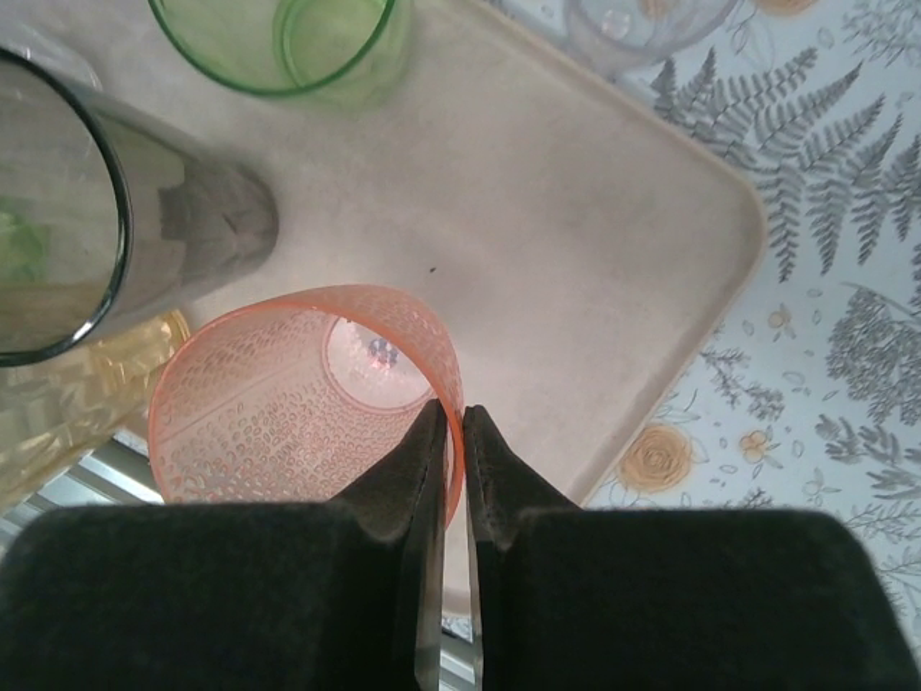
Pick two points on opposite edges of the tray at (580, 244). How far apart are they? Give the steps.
Physical span ≈ 34.1 cm
Opposite edges: (63, 35), (707, 333)
Span in pixels = √((707 − 63)² + (333 − 35)²) = 710 px
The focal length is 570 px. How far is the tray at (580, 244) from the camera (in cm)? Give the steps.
Depth = focal length × physical span ÷ span in pixels = 570 × 34.1 ÷ 710 = 27.4 cm
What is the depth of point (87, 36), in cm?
26.6
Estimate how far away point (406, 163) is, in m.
0.27
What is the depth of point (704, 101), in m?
0.26
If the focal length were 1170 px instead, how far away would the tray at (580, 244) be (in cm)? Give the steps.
Depth = focal length × physical span ÷ span in pixels = 1170 × 34.1 ÷ 710 = 56.2 cm
